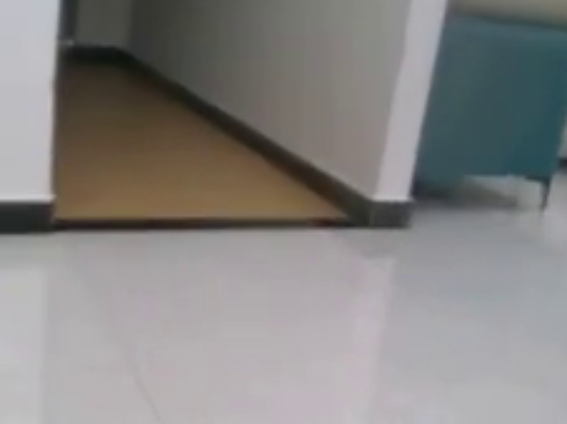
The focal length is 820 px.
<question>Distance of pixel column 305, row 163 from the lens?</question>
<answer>2333 millimetres</answer>
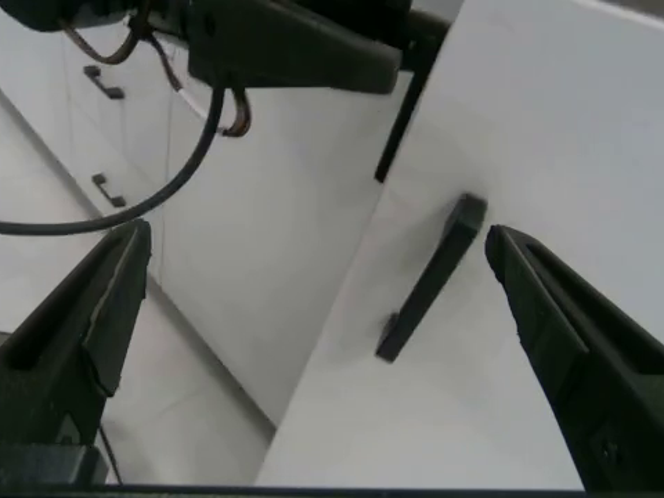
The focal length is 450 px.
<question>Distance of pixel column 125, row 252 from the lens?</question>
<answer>103 millimetres</answer>
